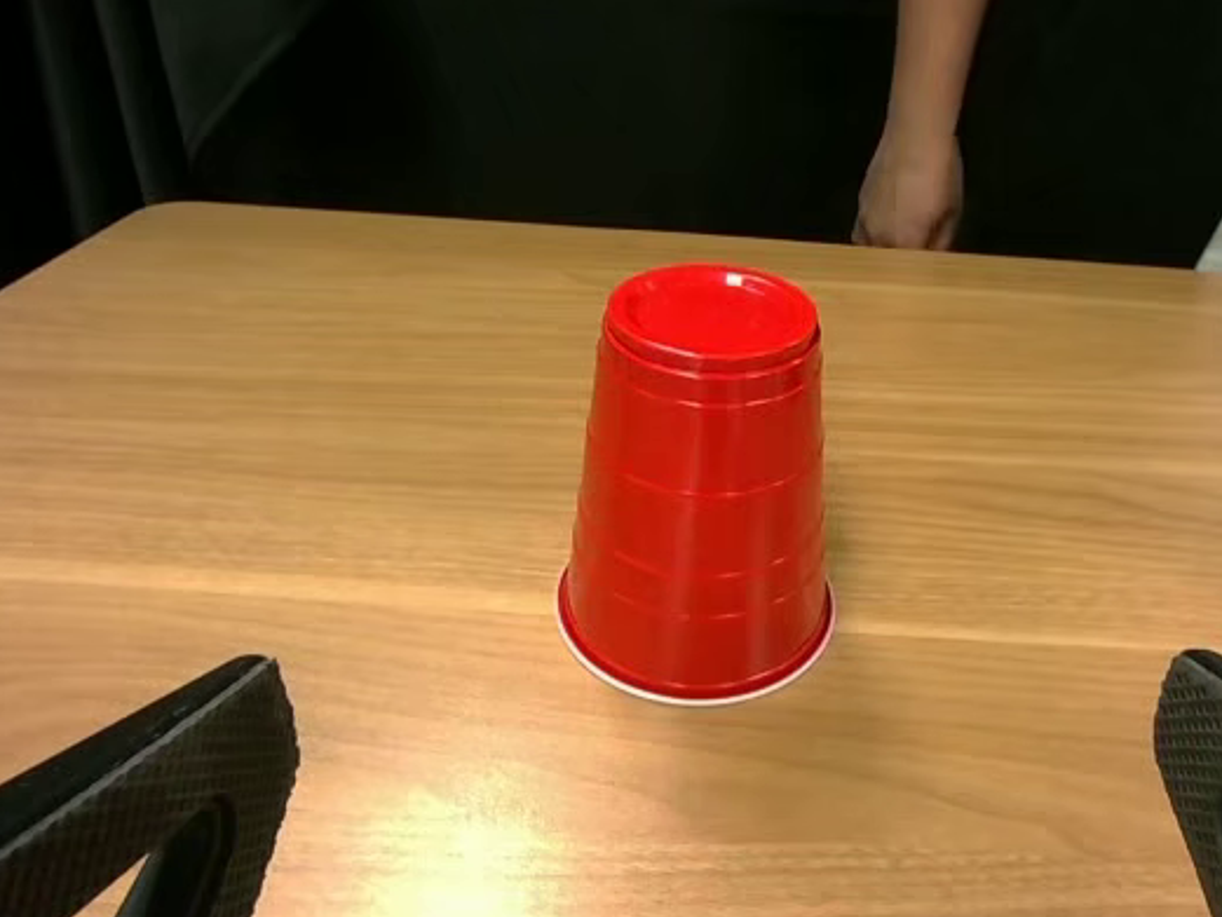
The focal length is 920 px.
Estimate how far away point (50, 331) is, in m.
0.454
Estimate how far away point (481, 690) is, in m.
0.282
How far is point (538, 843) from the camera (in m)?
0.240
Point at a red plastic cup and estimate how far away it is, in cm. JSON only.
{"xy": [695, 599], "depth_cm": 27.3}
